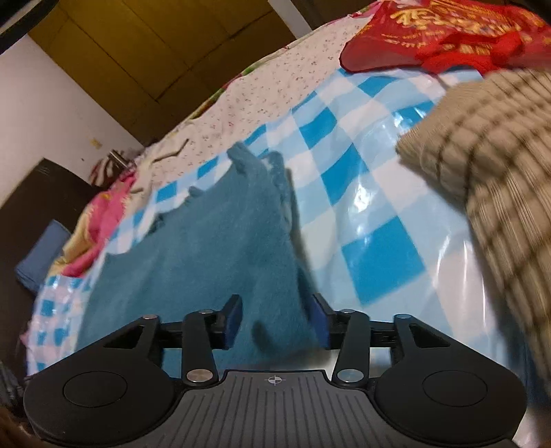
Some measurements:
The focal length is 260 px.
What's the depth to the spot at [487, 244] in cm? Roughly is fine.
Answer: About 10cm.
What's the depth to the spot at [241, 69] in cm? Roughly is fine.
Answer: About 170cm.
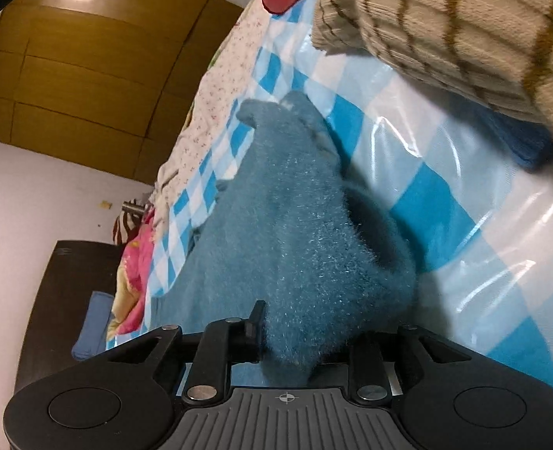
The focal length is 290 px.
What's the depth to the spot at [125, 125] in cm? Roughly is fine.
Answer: About 197cm.
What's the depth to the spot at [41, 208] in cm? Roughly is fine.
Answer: About 152cm.
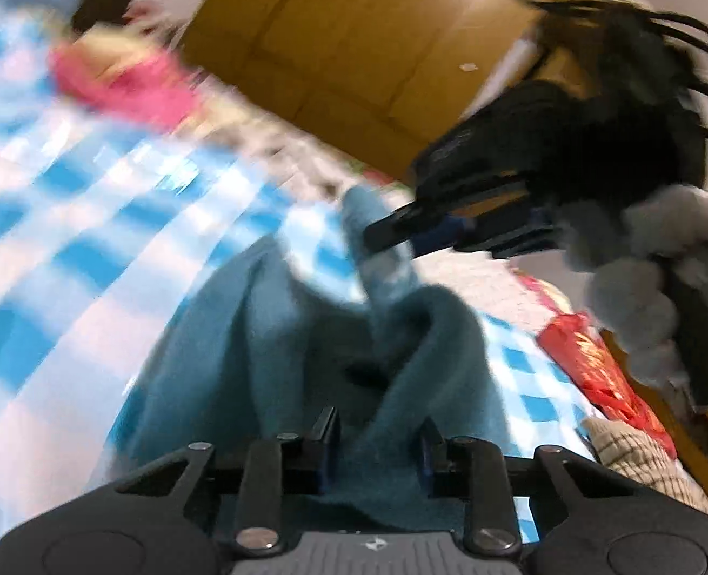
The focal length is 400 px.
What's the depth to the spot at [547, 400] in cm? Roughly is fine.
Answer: About 52cm.
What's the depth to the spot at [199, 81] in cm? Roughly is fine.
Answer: About 105cm.
